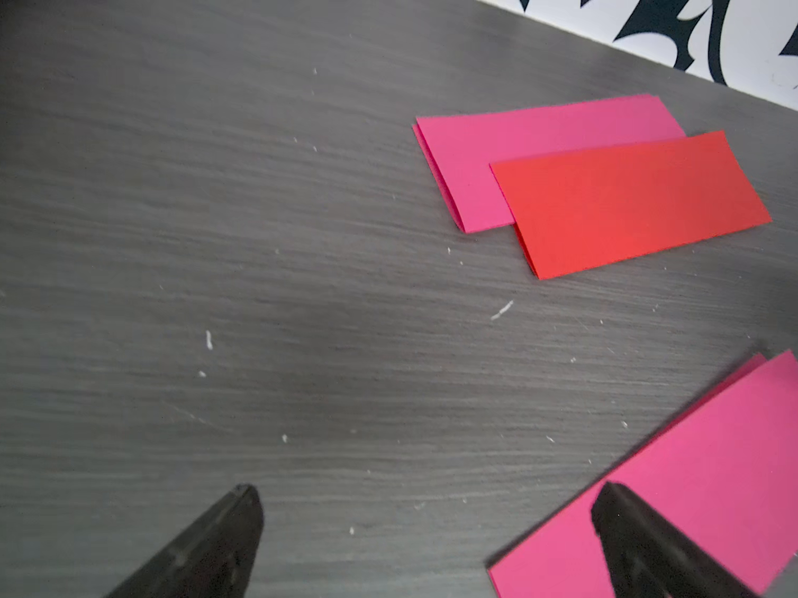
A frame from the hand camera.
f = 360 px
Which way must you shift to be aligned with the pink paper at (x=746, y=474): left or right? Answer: Right
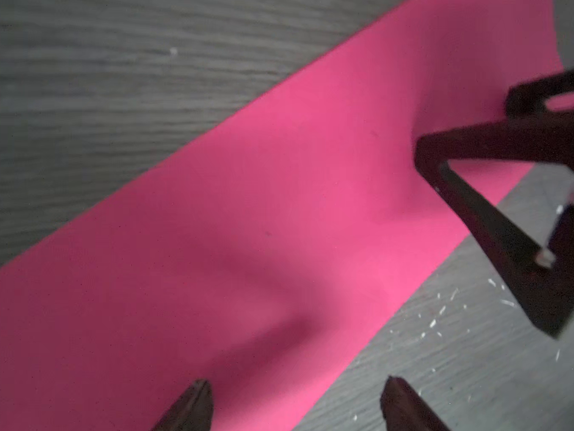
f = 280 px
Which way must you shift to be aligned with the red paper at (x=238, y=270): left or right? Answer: Left
